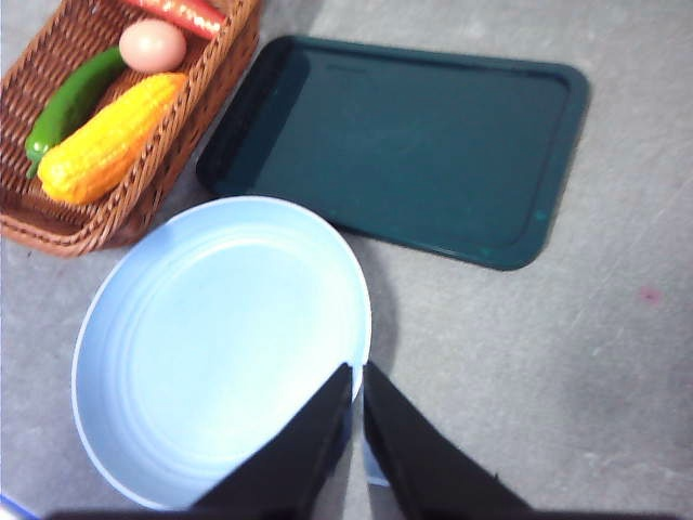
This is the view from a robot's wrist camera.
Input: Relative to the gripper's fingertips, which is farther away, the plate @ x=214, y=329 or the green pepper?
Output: green pepper
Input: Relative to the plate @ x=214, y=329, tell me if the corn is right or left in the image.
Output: left
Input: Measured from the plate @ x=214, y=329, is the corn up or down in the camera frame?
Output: up
